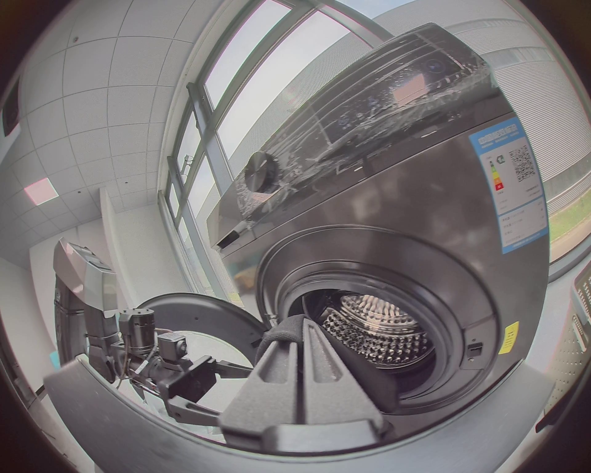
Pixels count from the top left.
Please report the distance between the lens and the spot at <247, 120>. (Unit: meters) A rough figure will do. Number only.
1.07
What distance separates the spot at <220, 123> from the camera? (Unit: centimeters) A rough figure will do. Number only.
128
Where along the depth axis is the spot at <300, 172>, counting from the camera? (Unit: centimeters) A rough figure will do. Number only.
18
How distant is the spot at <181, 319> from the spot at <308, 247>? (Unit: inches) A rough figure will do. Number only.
13
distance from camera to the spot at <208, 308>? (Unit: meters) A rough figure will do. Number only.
0.30
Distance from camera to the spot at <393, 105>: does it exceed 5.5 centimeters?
yes
